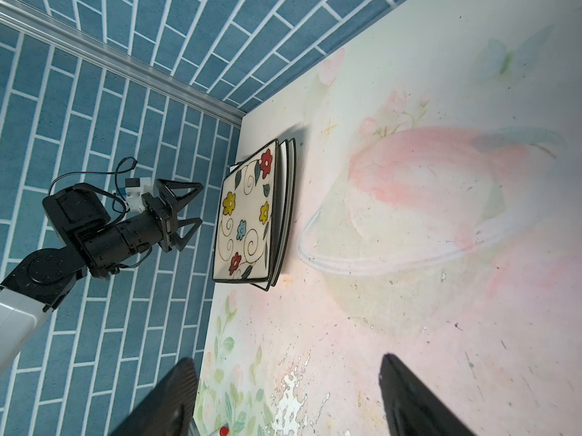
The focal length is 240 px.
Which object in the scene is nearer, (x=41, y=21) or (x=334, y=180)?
(x=334, y=180)

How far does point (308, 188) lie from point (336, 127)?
8.8cm

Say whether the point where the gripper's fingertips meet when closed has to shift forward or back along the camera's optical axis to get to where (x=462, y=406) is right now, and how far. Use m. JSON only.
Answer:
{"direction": "forward", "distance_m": 0.091}

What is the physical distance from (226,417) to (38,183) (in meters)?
0.546

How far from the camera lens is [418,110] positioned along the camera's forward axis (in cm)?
25.8

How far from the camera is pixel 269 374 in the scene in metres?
0.372

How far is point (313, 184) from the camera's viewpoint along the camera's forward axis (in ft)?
1.213

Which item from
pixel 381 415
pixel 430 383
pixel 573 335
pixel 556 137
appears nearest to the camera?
pixel 573 335

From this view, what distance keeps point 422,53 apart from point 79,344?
0.734 meters

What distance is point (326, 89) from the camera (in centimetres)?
38.4

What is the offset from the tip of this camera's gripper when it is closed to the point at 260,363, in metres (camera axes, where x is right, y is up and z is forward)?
(-0.047, -0.170, 0.302)

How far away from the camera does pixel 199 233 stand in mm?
630

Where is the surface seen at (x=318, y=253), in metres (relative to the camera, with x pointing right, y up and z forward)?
(0.036, -0.047, 0.335)

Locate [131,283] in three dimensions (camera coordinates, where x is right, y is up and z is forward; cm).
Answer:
(-36.1, -14.0, 53.9)

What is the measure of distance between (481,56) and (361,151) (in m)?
0.128

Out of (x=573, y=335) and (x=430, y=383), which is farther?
(x=430, y=383)

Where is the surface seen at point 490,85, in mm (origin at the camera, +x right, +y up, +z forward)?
(164, 102, 213)

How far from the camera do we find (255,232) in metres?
0.396

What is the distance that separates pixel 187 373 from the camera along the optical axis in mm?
83

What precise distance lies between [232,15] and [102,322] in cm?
60.3

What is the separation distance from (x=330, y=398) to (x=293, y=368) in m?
0.069

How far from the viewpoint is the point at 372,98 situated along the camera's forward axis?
1.014 feet

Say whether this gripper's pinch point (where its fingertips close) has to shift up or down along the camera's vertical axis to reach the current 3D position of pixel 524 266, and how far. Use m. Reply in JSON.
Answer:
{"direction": "up", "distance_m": 0.023}

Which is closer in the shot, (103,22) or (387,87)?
(387,87)

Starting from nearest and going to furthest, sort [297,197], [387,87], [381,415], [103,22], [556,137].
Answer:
[556,137]
[381,415]
[387,87]
[297,197]
[103,22]

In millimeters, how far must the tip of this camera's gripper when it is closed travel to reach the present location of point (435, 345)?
175

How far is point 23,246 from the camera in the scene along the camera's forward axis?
1.437ft
